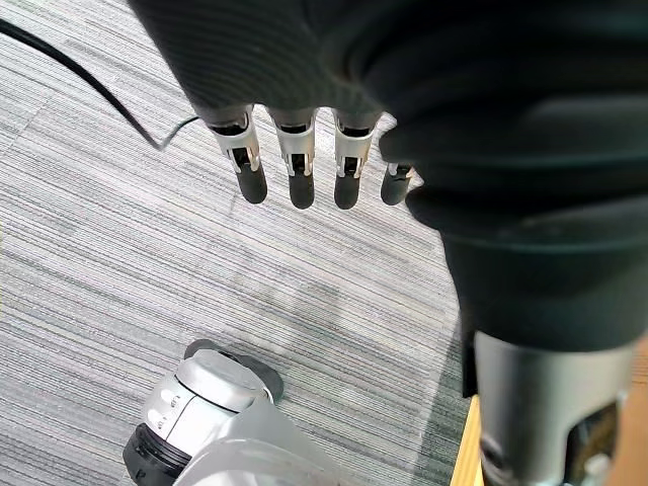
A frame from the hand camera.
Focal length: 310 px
The spot at <357, 205> sits 66.4 cm from the camera.
Measured from the camera, the spot at <11, 60> is 56.1 cm away.
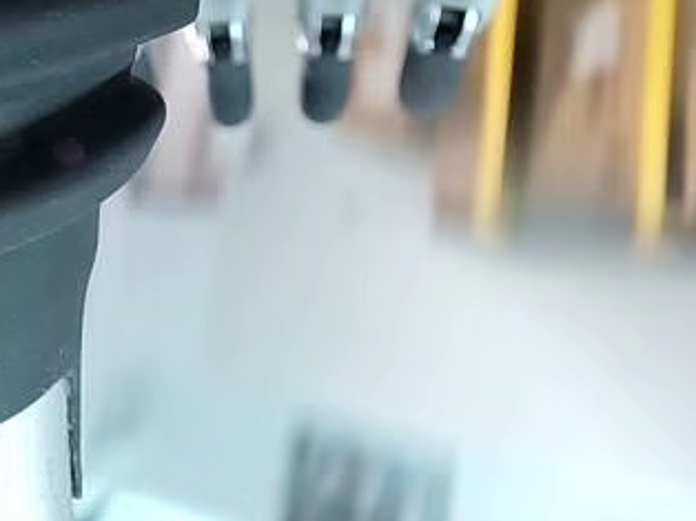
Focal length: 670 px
The spot at <136, 129> sits 6.7 cm from the camera.
Measured from the camera, the spot at <439, 32> is 14.2 cm away.
